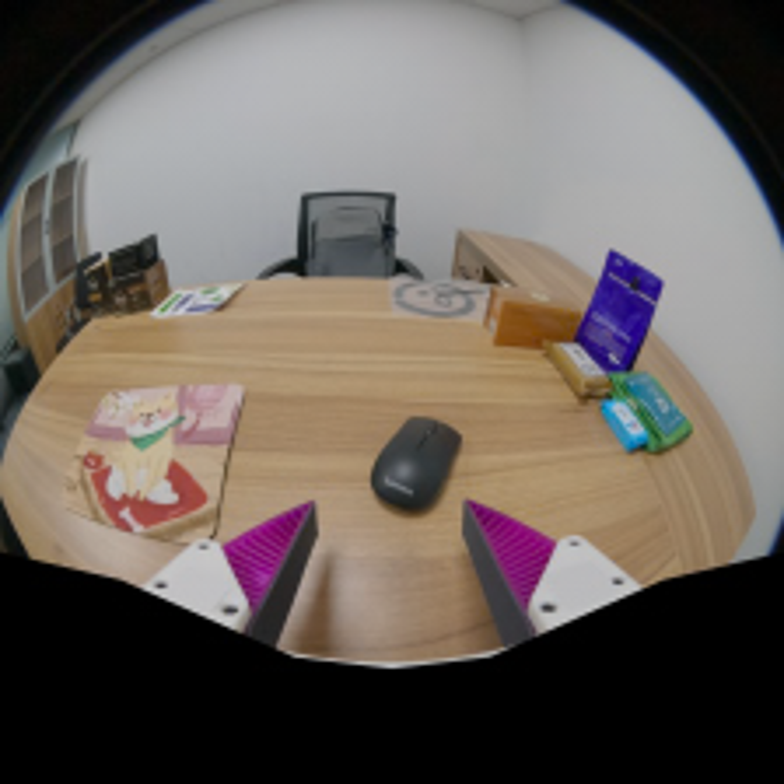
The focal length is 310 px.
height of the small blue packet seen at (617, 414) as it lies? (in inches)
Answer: 0.8 inches
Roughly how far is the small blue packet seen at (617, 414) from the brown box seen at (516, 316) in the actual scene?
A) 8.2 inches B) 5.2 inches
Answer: A
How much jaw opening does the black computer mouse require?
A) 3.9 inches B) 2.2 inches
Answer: B
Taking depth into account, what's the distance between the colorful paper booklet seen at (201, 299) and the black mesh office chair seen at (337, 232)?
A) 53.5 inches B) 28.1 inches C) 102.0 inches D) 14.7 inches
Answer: B
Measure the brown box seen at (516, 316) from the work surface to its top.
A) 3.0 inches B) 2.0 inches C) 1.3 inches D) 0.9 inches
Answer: A
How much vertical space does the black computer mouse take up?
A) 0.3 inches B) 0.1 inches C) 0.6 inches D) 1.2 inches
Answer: D
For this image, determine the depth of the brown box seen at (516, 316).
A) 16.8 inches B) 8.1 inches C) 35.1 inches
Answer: A
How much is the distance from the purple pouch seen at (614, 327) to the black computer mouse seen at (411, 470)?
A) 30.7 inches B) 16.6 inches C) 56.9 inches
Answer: B
